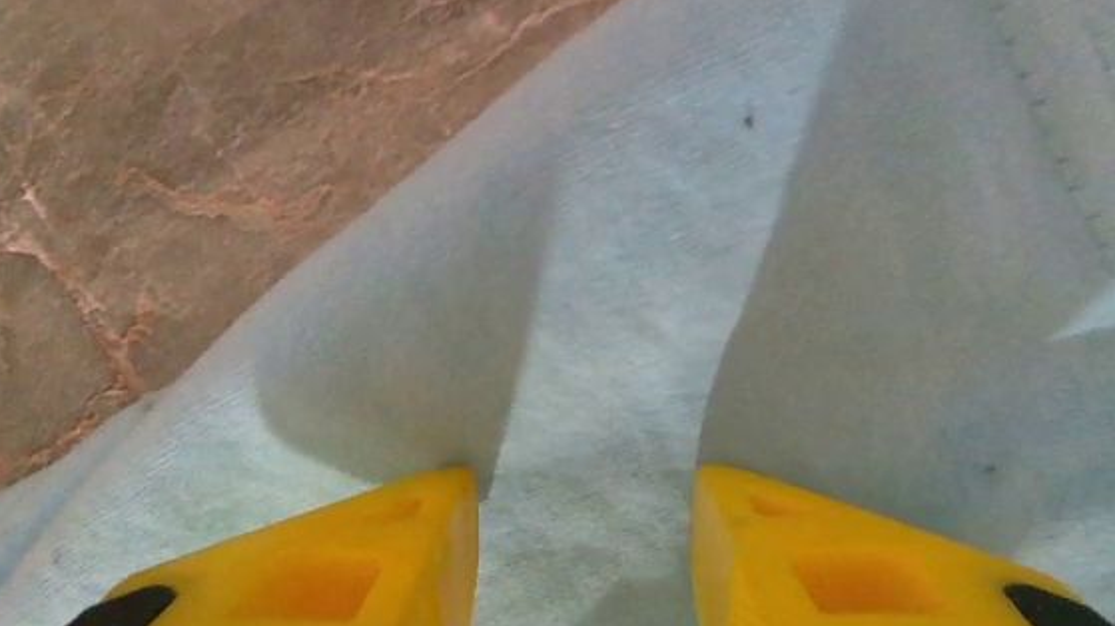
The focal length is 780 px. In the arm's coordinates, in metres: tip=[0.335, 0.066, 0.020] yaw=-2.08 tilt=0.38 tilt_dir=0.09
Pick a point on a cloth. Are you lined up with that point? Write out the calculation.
Cloth: at (846, 220)
Where the gripper would land: (588, 494)
Gap right in the image ~ 0.029 m
Gap up in the image ~ 0.034 m
Image right, in the arm's axes = (cos(yaw), sin(yaw)) = (cos(-2.08), sin(-2.08)) = (-0.487, -0.873)
Image up, in the arm's axes = (-sin(yaw), cos(yaw)) = (0.873, -0.487)
Move = gap right * image right + gap up * image up = 0.029 * (-0.487, -0.873) + 0.034 * (0.873, -0.487) = (0.016, -0.042) m
Goal = tip + move = (0.335, 0.066) + (0.016, -0.042) = (0.351, 0.024) m
Length of the move = sqrt(0.016**2 + (-0.042)**2) = 0.045 m
Lined up (within 0.02 m)? 0.045 >= 0.02, so no
